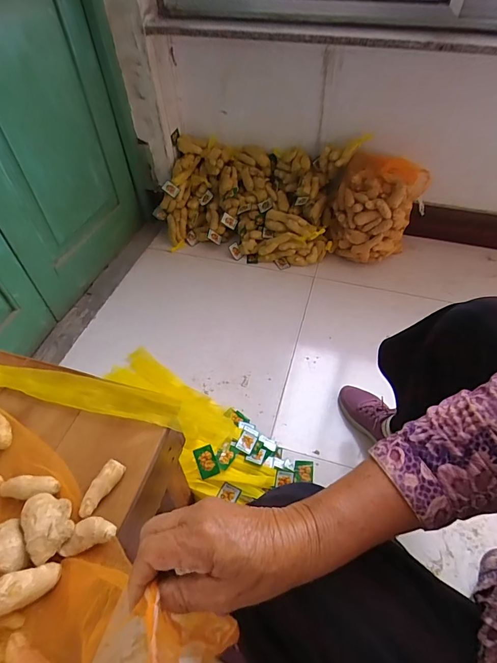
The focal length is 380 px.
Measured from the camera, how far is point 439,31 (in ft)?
3.473

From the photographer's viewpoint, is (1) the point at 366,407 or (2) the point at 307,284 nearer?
(1) the point at 366,407

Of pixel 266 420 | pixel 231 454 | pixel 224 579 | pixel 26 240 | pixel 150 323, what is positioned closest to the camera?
pixel 224 579

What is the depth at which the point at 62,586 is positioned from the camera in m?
0.358

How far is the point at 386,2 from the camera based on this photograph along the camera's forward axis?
4.155 feet

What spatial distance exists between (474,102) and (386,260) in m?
0.542

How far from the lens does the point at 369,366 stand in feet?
3.610

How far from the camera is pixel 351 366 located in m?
1.100

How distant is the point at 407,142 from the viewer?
139.2 centimetres

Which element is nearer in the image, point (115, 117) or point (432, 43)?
point (432, 43)

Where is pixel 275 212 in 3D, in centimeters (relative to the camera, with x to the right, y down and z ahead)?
(10.4, -45.5, 144.0)

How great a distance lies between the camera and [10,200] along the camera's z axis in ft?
3.415

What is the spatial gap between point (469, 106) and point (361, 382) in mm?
892

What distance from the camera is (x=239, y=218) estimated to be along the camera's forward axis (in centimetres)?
155.5

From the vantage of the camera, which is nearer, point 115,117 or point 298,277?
point 298,277

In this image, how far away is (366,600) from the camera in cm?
30.0

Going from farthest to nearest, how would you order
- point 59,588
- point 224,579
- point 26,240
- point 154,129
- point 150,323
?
1. point 154,129
2. point 150,323
3. point 26,240
4. point 59,588
5. point 224,579

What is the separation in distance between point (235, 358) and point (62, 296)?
2.127 ft

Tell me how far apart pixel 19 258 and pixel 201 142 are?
0.989 metres

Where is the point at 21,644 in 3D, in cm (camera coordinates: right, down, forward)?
(-18.9, 26.1, 31.3)

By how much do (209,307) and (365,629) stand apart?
1.081 m

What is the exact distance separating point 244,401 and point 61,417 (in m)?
0.573

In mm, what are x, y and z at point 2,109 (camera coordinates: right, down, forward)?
(-679, -613, 1038)
